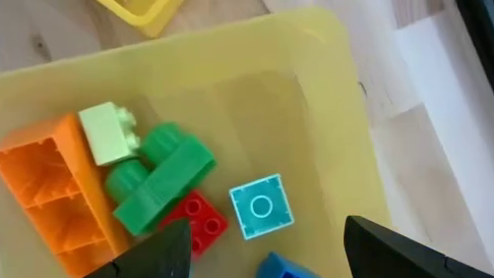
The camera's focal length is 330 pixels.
Let me know the depth of the blue brick at (258,198).
Answer:
199 millimetres.
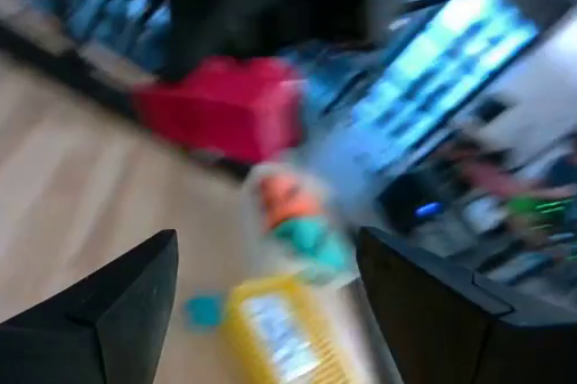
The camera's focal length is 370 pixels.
Let me know the depth of the yellowish translucent bin at (330,376).
Answer:
412 millimetres.
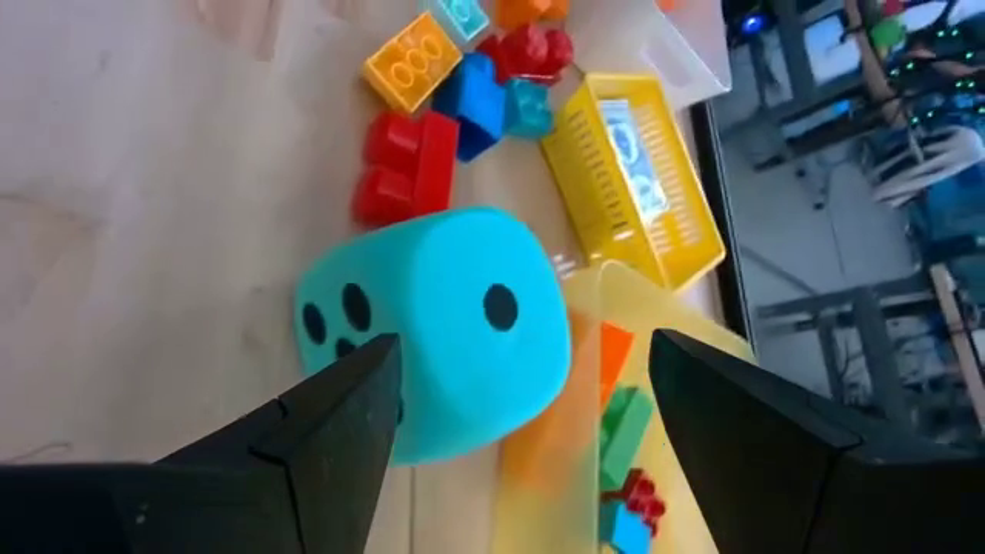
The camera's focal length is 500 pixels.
Let me know the depth of the blue brick at (470,97).
Answer:
271 millimetres.
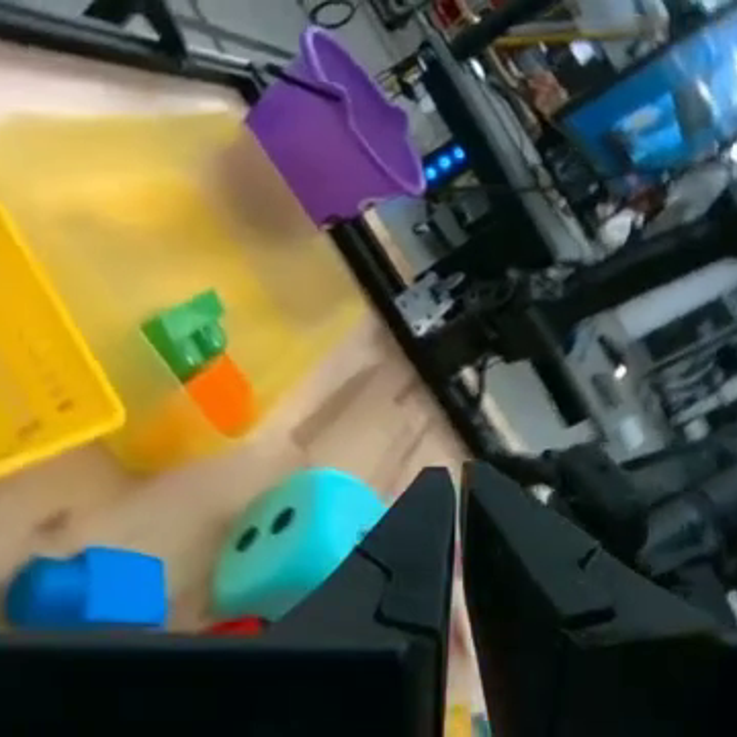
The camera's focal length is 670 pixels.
Let me know the depth of the translucent yellow bin at (154,207).
Answer:
477 millimetres.
